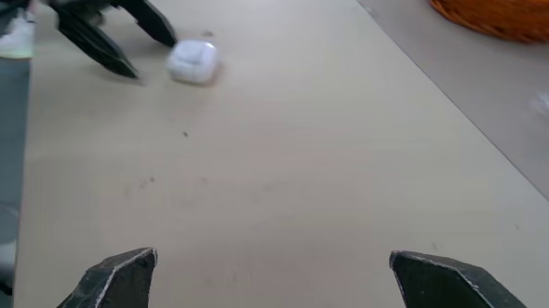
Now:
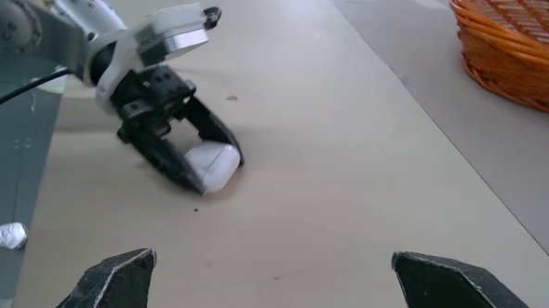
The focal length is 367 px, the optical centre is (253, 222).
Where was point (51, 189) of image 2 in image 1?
[40, 122]
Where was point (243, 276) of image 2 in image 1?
[238, 187]
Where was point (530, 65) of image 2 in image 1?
out of view
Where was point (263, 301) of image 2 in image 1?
[259, 206]
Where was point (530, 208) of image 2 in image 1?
[491, 121]
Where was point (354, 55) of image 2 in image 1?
out of view
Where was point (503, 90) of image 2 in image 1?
[465, 19]
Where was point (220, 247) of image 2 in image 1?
[214, 164]
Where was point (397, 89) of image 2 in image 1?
[366, 22]
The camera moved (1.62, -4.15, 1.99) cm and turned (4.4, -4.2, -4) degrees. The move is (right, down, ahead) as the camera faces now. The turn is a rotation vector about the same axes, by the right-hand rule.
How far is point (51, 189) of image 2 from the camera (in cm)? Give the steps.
Same point in image 1: (40, 122)
Lens distortion: small
Without the rotation = (40, 122) rotated by (-4.4, 4.2, 4) degrees = (84, 142)
Shift in y = 142 - 189 = -47 px
Pixels from centre = 142 - 222 = -80 px
Depth = (focal length * move down - pixels from centre * move ahead) / shift = (367 * (-4.15) - (-80) * 1.99) / (-47) = (-1523.05 - (-159.2)) / (-47) = -1363.85 / (-47) = 29.0 cm
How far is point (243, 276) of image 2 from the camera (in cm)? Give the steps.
Same point in image 1: (238, 187)
Lens distortion: small
Without the rotation = (238, 187) rotated by (-4.4, 4.2, 4) degrees = (266, 215)
Shift in y = 215 - 276 = -61 px
Pixels from centre = 215 - 222 = -7 px
Depth = (focal length * move down - pixels from centre * move ahead) / shift = (367 * (-4.15) - (-7) * 1.99) / (-61) = (-1523.05 - (-13.93)) / (-61) = -1509.12 / (-61) = 24.7 cm
